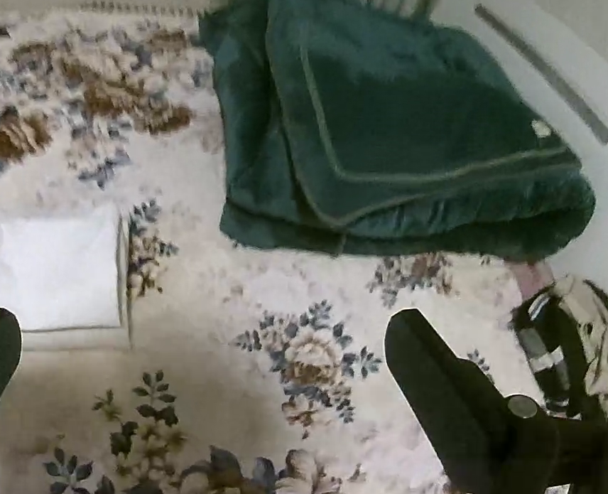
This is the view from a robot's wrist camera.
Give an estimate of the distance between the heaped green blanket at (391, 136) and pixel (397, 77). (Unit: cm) 13.7 cm.
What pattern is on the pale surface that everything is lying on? It has a pattern of flowers and leaves in browns, blues and dull greens.
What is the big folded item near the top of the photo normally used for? It looks like a blanket or quilt, which is normally used to keep someone warm in bed.
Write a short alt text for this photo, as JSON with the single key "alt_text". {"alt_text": "Folded green bedding and a folded white cloth on a floral surface, with dark gripper fingers at the edges"}
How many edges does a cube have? Twelve edges
